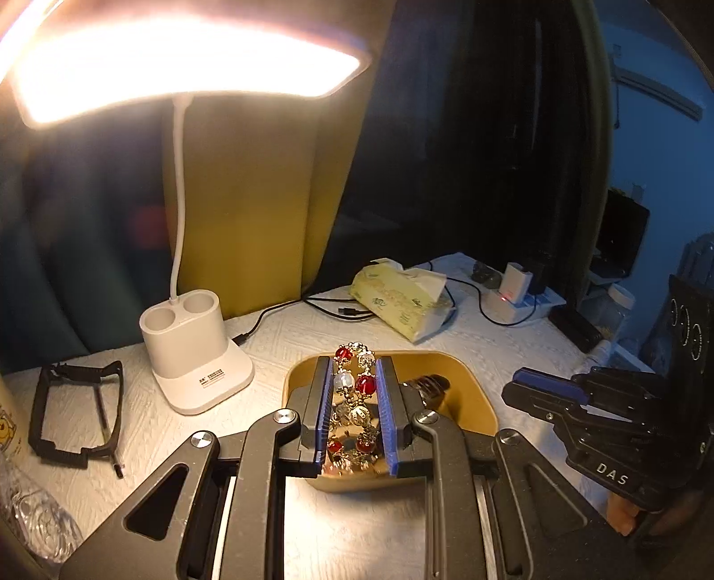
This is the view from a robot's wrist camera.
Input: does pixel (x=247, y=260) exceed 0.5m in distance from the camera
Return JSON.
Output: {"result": false}
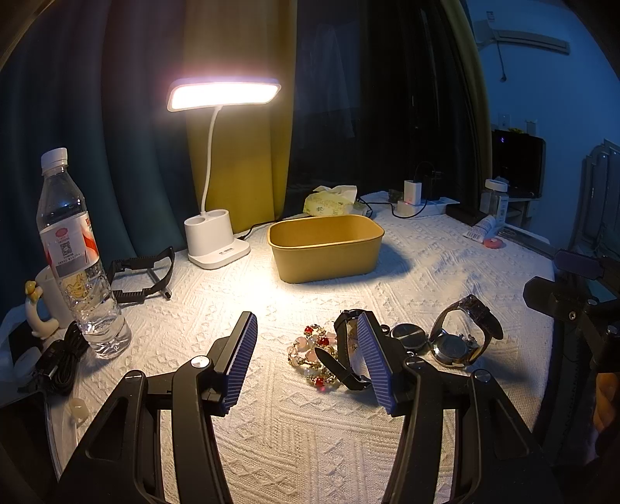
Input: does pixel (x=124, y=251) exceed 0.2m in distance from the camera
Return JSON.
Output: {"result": true}
